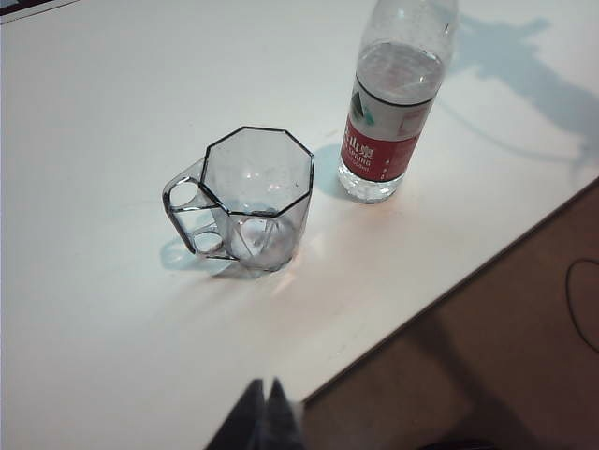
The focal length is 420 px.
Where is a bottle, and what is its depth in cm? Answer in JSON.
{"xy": [406, 47], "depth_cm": 28.2}
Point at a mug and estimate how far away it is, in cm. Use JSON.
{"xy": [253, 180], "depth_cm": 35.1}
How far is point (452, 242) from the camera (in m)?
0.397
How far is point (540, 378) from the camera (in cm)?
100.2
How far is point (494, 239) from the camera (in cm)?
40.1
